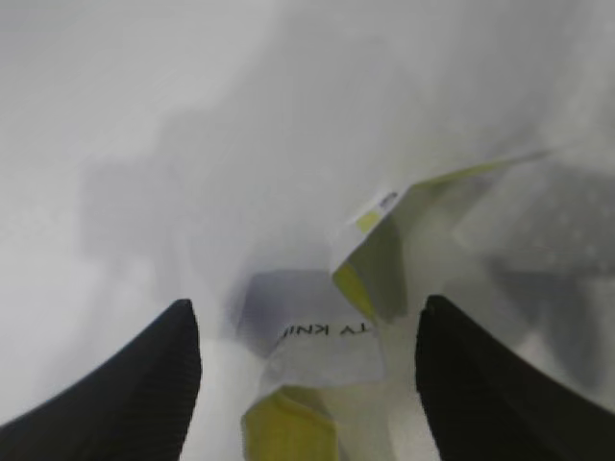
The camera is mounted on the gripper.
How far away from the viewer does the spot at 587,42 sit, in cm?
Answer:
12.7
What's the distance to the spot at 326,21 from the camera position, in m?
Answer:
0.131
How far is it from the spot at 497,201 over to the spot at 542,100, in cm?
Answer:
2.9
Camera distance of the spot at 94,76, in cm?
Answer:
13.7
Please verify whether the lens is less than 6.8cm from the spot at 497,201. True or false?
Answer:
False.
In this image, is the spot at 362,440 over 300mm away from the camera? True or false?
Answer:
False.
